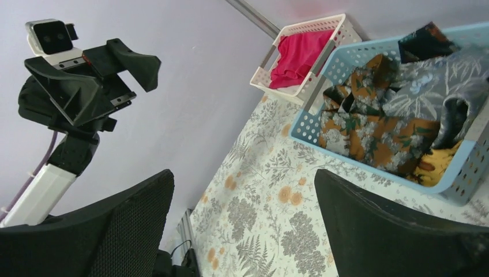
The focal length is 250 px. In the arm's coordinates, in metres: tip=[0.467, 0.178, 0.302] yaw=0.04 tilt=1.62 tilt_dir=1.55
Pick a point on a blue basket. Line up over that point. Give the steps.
Blue basket: at (455, 187)
Spot straight below the gripper: (447, 272)
Offset right in the picture ≈ 0.061 m
Offset up in the picture ≈ 0.059 m
Picture right, in the arm's axes = (cos(yaw), sin(yaw)) = (cos(0.04), sin(0.04)) = (0.999, 0.040)
Picture up, in the arm's axes = (-sin(yaw), cos(yaw)) = (-0.040, 0.999)
Move = offset right * picture right + offset up * picture up = 0.061 * (0.999, 0.040) + 0.059 * (-0.040, 0.999) = (0.059, 0.061) m
New position = tip + move = (0.467, 0.178) + (0.059, 0.061) = (0.526, 0.239) m
Length of the move = sqrt(0.059^2 + 0.061^2) = 0.085 m
Lined up before the move (within 0.02 m)? 0.085 >= 0.02, so no
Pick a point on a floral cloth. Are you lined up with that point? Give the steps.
Floral cloth: at (382, 141)
Spot straight below the gripper: (447, 272)
Offset right in the picture ≈ 0.025 m (measured parallel to the ground, though from here the point appears left of the landing spot)
Offset up in the picture ≈ 0.141 m
Picture right, in the arm's axes = (cos(yaw), sin(yaw)) = (cos(0.04), sin(0.04)) = (0.999, 0.040)
Picture up, in the arm's axes = (-sin(yaw), cos(yaw)) = (-0.040, 0.999)
Move = offset right * picture right + offset up * picture up = 0.025 * (0.999, 0.040) + 0.141 * (-0.040, 0.999) = (0.019, 0.142) m
New position = tip + move = (0.467, 0.178) + (0.019, 0.142) = (0.486, 0.320) m
Length of the move = sqrt(0.019^2 + 0.142^2) = 0.143 m
Lined up (within 0.02 m)? 0.143 >= 0.02, so no
